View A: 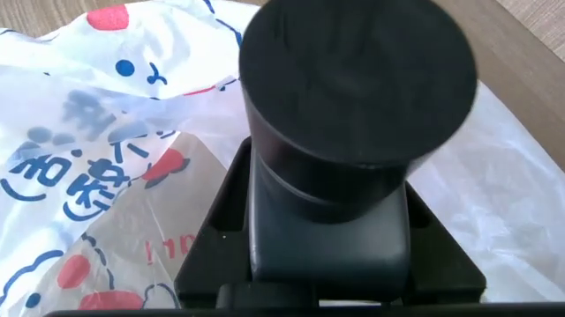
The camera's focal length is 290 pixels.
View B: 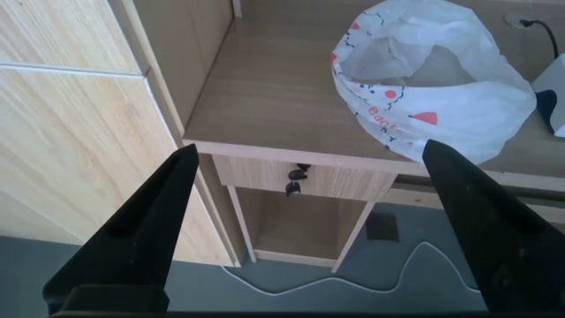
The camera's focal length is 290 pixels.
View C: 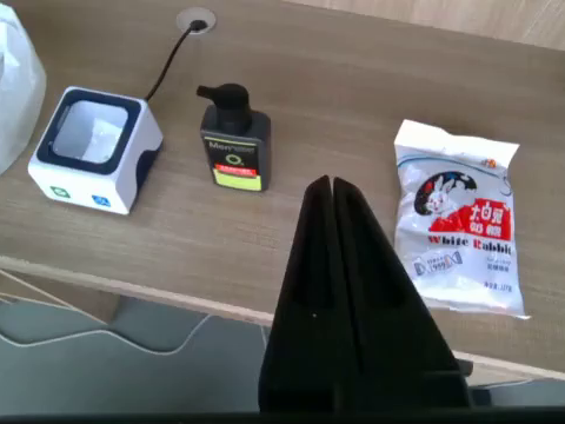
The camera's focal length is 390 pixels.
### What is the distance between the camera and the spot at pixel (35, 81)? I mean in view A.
The spot at pixel (35, 81) has a depth from the camera of 110 millimetres.

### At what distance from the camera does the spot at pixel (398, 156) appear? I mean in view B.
Along the camera's viewing axis, the spot at pixel (398, 156) is 403 millimetres out.

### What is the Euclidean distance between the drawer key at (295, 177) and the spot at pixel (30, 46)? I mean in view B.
The segment joining the drawer key at (295, 177) and the spot at pixel (30, 46) has a length of 355 millimetres.

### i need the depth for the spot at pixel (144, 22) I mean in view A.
Seen from the camera, the spot at pixel (144, 22) lies at a depth of 103 millimetres.

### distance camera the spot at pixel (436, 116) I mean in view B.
The spot at pixel (436, 116) is at a depth of 318 millimetres.

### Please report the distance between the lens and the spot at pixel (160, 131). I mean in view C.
The spot at pixel (160, 131) has a depth from the camera of 490 millimetres.

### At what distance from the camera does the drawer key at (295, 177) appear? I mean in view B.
The z-distance from the camera to the drawer key at (295, 177) is 450 millimetres.

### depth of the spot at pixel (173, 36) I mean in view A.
The spot at pixel (173, 36) appears at a camera distance of 104 millimetres.

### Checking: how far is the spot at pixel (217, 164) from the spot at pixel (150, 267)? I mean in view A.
The distance separating the spot at pixel (217, 164) and the spot at pixel (150, 267) is roughly 73 millimetres.

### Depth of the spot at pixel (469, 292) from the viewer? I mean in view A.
Relative to the camera, the spot at pixel (469, 292) sits at a depth of 67 millimetres.

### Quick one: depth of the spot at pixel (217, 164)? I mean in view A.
From the lens, the spot at pixel (217, 164) is about 193 millimetres away.

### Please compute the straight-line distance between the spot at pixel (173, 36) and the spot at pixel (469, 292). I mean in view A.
A straight line from the spot at pixel (173, 36) to the spot at pixel (469, 292) would be 118 millimetres long.

